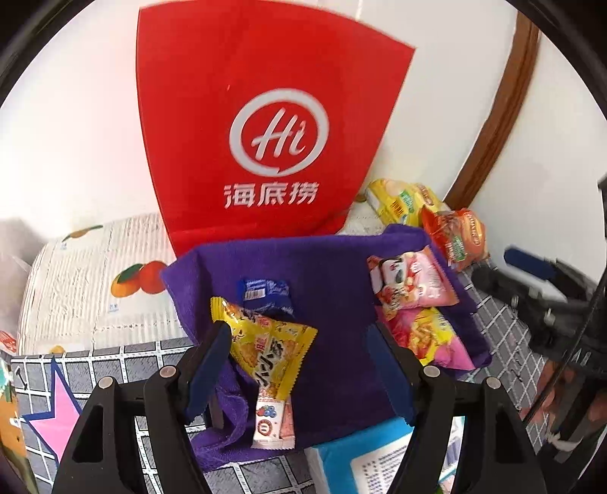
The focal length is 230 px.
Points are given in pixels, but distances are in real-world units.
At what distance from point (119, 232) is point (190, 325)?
213mm

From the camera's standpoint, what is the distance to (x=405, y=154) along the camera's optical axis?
1.307 ft

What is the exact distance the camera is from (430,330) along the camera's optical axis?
19.4 cm

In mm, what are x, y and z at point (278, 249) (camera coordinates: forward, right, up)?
(258, -23, 16)

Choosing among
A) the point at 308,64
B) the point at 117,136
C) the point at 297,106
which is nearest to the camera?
the point at 308,64

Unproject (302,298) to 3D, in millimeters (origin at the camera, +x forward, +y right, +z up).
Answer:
(254, 4, -38)

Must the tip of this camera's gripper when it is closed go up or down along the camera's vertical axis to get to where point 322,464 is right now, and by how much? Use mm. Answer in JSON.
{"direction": "down", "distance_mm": 101}

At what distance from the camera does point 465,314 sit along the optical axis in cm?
24.9

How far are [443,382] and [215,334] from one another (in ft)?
0.309

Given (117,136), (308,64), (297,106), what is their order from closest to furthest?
1. (308,64)
2. (297,106)
3. (117,136)

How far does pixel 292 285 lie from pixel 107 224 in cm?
29.9

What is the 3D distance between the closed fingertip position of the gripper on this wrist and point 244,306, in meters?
0.106

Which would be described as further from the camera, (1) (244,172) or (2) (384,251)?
(2) (384,251)

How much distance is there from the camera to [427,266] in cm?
22.0

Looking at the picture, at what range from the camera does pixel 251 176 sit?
19.8cm

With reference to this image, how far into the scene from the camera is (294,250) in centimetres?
26.4

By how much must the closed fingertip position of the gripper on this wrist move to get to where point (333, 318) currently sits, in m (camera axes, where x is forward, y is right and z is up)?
(0.116, 0.038, -0.024)

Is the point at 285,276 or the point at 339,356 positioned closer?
the point at 339,356

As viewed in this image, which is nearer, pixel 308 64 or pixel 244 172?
pixel 308 64

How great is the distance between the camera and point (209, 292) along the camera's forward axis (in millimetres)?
223

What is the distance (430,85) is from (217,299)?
466 mm

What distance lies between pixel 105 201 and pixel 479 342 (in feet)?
1.810

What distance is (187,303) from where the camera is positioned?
0.190 m

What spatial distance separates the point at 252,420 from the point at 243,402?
21 millimetres

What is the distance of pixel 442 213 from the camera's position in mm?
335

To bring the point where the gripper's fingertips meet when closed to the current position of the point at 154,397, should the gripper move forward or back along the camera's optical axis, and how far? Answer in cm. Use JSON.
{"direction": "back", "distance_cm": 7.6}

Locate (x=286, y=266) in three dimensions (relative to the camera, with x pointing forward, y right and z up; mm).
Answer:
(263, -14, -3)
